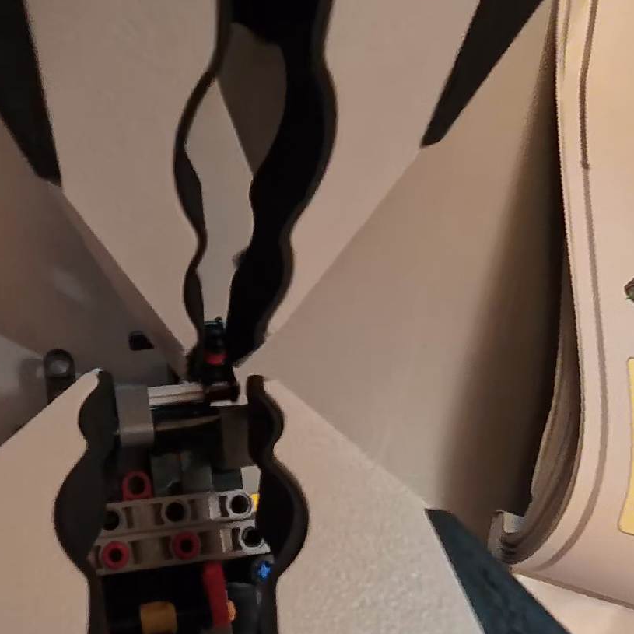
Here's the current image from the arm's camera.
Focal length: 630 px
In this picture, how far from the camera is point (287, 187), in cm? The camera sees point (287, 187) at a depth of 12.2 centimetres.
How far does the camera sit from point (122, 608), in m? Point (122, 608) lies at roughly 0.128 metres from the camera.
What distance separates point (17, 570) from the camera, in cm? From the lens, point (17, 570) is about 7.2 centimetres away.
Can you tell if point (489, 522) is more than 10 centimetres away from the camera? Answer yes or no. yes
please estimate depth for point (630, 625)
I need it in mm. From where the picture was taken, point (630, 625) is about 185 millimetres away.
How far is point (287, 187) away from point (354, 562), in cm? Straight-line distance, point (287, 187) to point (354, 562): 6.9 centimetres.
